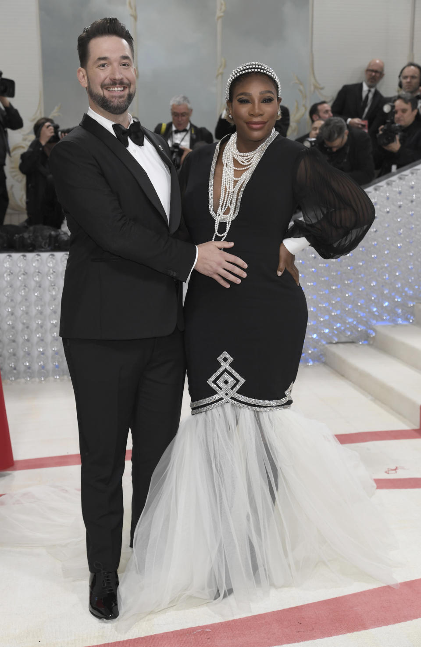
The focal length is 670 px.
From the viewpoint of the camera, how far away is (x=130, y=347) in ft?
6.34

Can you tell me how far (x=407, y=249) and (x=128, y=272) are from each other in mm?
3553

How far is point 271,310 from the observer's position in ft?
6.55

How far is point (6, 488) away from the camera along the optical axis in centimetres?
301

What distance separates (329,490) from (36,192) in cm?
416

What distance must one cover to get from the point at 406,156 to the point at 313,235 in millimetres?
3612

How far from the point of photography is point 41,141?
5.47 meters

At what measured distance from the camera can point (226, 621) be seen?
6.46ft

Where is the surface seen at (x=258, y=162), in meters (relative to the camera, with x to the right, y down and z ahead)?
(0.14, -0.48, 1.99)

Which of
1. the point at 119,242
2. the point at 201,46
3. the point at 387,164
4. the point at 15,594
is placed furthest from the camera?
the point at 201,46

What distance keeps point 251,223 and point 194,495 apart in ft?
2.76

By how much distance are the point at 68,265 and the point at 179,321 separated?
0.37m

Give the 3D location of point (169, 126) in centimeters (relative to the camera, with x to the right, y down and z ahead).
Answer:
(-35, -171, 577)

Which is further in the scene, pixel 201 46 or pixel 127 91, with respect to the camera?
pixel 201 46

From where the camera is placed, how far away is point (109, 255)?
188 cm

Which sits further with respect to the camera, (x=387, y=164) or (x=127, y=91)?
(x=387, y=164)

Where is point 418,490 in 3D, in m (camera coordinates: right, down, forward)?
(0.89, 0.72, 2.85)

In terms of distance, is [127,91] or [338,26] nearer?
[127,91]

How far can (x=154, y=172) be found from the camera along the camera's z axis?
6.40 feet

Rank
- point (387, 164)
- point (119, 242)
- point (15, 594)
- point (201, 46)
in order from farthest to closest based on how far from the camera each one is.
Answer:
point (201, 46)
point (387, 164)
point (15, 594)
point (119, 242)

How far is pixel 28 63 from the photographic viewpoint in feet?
23.9

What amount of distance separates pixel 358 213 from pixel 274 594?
120 cm

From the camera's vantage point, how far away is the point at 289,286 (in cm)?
204
